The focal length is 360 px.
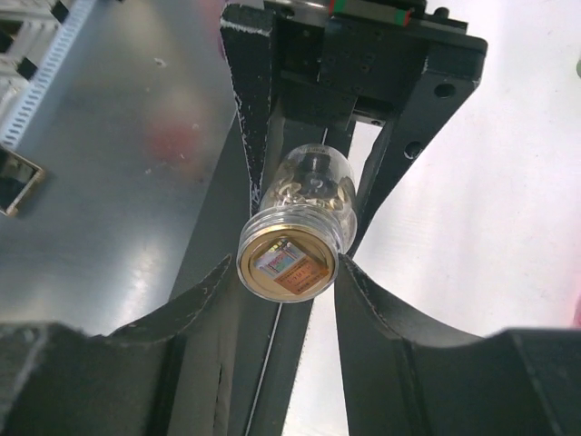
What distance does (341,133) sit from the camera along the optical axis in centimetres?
45.6

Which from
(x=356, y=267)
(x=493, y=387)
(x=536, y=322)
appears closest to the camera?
(x=493, y=387)

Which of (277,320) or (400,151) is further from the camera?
(277,320)

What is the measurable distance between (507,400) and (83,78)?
2.226ft

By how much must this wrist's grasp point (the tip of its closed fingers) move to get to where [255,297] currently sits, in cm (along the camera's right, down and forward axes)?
(-3.9, 6.7, 25.1)

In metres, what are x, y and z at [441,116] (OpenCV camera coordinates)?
(0.062, -0.043, 0.144)

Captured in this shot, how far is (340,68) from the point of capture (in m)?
0.16

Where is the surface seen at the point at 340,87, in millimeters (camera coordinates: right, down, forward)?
(24, -65, 170)

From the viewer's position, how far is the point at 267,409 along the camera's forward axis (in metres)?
0.36

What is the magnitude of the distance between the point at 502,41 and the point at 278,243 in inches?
19.70

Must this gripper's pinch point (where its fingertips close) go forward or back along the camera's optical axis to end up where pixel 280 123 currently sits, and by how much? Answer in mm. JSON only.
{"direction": "forward", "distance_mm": 42}

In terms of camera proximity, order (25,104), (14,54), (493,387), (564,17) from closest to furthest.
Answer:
(493,387)
(564,17)
(25,104)
(14,54)

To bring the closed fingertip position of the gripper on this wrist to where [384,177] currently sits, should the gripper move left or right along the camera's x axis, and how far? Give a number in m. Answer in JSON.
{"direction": "right", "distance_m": 0.046}

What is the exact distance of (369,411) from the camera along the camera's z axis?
0.09 meters

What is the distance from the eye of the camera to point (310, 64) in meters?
0.17

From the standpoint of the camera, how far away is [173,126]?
499 mm

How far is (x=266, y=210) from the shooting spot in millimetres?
138

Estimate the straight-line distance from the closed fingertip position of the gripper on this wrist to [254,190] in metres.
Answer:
0.06

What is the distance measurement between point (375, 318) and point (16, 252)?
1.803 ft

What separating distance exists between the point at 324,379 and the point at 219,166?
0.29 metres

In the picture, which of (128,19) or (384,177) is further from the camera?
(128,19)

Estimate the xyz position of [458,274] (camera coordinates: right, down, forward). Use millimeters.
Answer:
(178, 55, 375)

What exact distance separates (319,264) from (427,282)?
11.11 inches

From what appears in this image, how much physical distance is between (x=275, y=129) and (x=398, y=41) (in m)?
0.07

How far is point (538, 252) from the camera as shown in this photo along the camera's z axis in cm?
37.0

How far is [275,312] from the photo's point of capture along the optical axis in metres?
0.39

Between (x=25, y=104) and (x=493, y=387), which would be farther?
(x=25, y=104)
